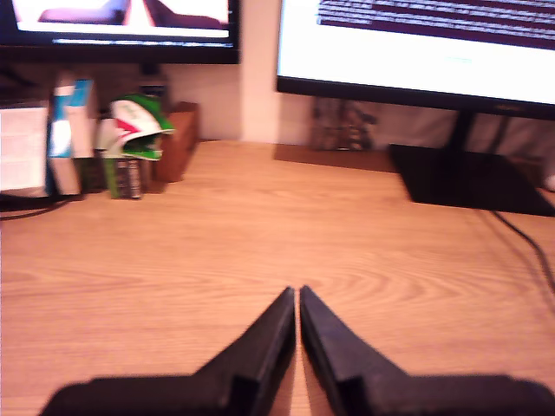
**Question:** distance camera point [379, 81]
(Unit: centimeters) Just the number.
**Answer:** 45.4

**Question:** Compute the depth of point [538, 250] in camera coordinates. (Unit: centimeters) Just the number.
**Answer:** 40.4

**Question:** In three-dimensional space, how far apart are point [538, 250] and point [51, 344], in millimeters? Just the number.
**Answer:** 438

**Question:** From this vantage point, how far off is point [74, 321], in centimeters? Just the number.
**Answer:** 27.1

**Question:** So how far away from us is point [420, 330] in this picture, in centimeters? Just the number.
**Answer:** 29.5

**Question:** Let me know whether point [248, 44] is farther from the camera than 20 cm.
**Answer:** Yes

